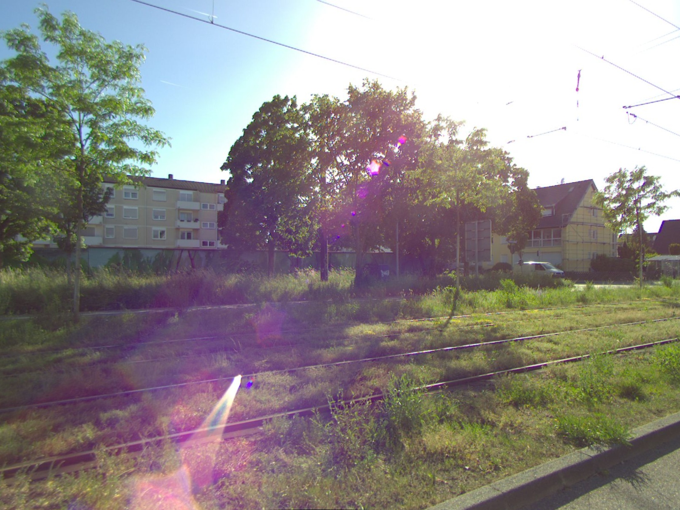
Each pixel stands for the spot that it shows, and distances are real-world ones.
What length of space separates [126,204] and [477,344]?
63.3m

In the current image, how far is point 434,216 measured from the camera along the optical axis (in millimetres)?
32794

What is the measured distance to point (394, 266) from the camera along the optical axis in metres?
30.1

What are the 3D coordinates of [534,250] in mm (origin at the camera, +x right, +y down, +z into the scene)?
(24625, -577, 54484)

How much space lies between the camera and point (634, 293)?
18963 millimetres

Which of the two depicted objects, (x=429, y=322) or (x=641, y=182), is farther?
(x=641, y=182)

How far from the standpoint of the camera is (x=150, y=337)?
7.94m

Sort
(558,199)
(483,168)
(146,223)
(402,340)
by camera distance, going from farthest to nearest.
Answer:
(146,223)
(558,199)
(483,168)
(402,340)

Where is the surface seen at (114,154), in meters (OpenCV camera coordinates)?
(-4.46, -1.92, 8.09)

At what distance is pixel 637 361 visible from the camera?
6.57 meters

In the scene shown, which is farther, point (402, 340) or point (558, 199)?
point (558, 199)

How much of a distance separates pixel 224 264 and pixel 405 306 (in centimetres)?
1898

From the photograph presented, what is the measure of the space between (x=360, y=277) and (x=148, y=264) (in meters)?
14.0

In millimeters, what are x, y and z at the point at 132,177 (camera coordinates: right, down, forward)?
(-4923, -1766, 9701)

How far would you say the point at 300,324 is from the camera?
32.5ft

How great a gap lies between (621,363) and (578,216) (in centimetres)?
5376

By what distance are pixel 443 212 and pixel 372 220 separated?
12.7m

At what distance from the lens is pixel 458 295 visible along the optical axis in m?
14.3

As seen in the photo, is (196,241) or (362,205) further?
(196,241)

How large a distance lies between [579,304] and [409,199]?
11.1m

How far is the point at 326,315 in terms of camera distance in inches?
413

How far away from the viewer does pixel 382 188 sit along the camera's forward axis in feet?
80.1

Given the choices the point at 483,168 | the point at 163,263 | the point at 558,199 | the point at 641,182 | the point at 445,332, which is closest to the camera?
the point at 445,332
